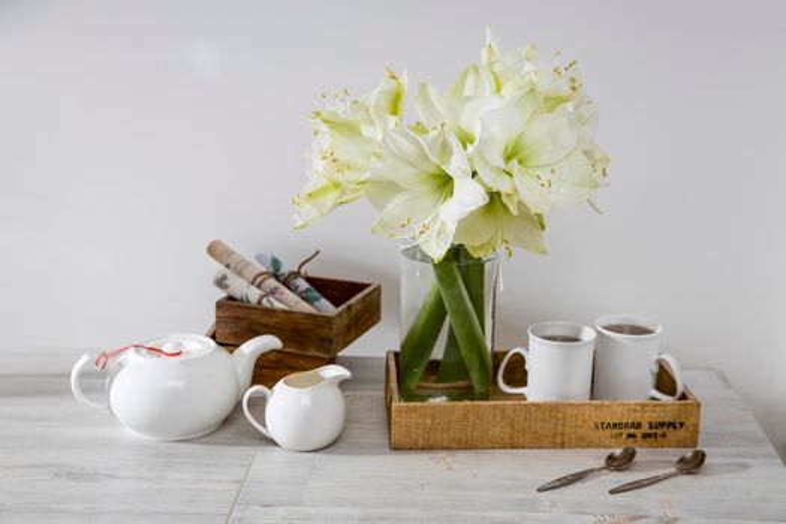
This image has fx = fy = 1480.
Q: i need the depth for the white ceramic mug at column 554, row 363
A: The distance between the lens and the white ceramic mug at column 554, row 363 is 184 cm.
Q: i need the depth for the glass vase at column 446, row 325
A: The distance between the lens and the glass vase at column 446, row 325 is 188 cm.
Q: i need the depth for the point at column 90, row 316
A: The distance between the lens and the point at column 90, row 316 is 223 cm.
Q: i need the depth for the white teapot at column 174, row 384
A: The distance between the lens and the white teapot at column 174, row 384 is 180 cm.
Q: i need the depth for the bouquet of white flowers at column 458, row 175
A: The distance between the lens and the bouquet of white flowers at column 458, row 175 is 169 cm.
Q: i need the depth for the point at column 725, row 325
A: The distance between the lens and the point at column 725, row 325 is 218 cm.
